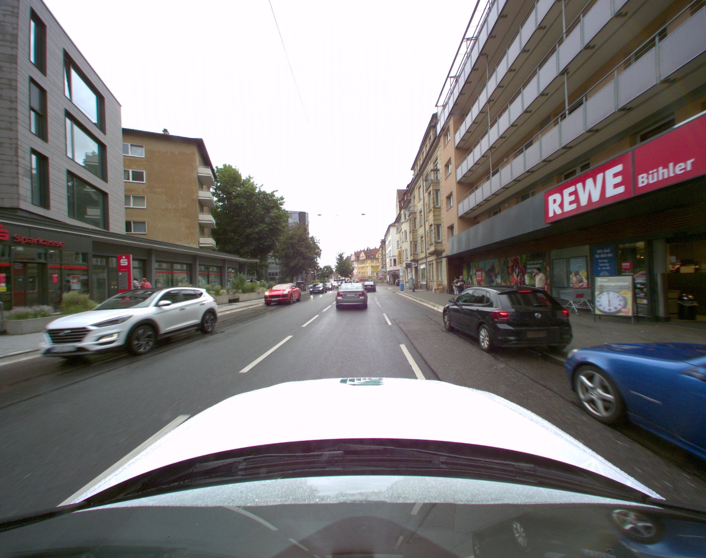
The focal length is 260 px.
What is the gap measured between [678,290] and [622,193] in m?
6.16

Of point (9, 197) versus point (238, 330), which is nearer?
point (238, 330)

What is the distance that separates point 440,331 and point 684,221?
677 cm

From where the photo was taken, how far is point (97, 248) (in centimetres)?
1576

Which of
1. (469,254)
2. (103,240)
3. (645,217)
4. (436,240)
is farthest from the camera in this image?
(436,240)

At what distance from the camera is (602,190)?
696 centimetres

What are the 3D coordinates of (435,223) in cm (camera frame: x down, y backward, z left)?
(-499, -2496, -732)

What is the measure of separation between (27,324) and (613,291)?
19.2 m

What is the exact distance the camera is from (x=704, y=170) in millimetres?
4842

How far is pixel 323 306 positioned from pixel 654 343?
1441 cm

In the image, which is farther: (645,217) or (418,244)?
(418,244)

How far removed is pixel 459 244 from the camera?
18.1m

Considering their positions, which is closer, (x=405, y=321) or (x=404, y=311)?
(x=405, y=321)

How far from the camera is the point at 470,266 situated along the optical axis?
21.2 m

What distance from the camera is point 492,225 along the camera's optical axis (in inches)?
524

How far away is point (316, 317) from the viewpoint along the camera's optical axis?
36.2 ft

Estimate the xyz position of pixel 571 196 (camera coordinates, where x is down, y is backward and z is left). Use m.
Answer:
(-2.42, -8.04, -6.49)

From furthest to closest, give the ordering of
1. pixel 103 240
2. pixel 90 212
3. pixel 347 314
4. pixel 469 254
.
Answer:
pixel 90 212 > pixel 469 254 > pixel 103 240 > pixel 347 314

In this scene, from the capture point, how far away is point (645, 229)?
7.77m

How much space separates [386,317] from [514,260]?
8957 mm

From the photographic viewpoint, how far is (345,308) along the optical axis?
46.1ft

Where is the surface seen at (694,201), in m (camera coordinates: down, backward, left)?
(-1.87, -6.58, -8.38)

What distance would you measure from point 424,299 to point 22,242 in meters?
20.6
